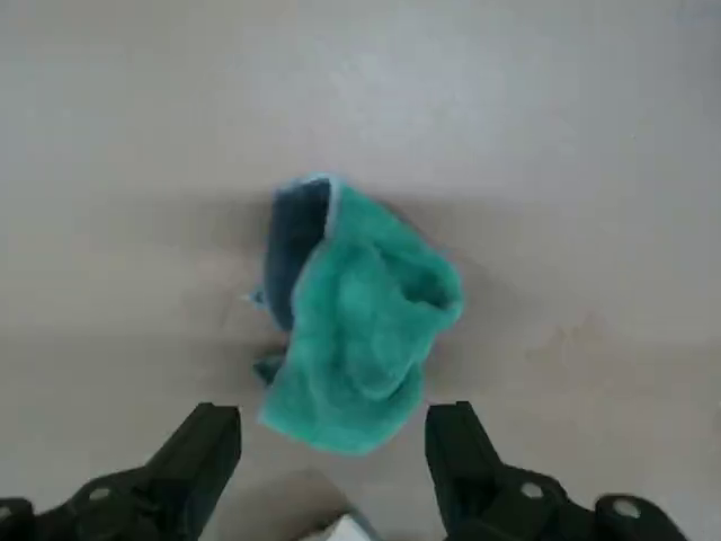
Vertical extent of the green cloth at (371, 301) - 45 millimetres
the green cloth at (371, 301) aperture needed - 68 millimetres
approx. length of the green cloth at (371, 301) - 121 millimetres
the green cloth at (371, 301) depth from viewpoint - 197 millimetres
